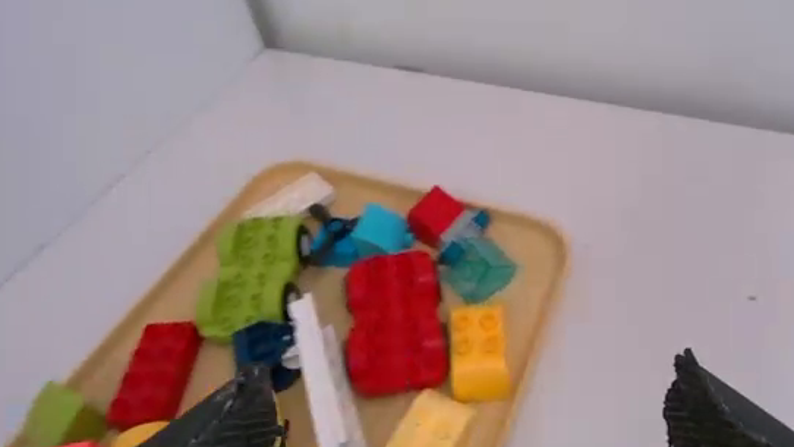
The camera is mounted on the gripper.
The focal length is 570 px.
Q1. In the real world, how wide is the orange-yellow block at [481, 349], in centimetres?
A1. approximately 3.4 centimetres

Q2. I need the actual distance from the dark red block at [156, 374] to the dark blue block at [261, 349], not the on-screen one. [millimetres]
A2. approximately 68 millimetres

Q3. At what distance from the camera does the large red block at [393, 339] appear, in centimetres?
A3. approximately 34.3 centimetres

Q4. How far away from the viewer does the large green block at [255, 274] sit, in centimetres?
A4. approximately 38.5 centimetres

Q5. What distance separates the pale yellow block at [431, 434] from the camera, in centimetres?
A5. approximately 30.5 centimetres

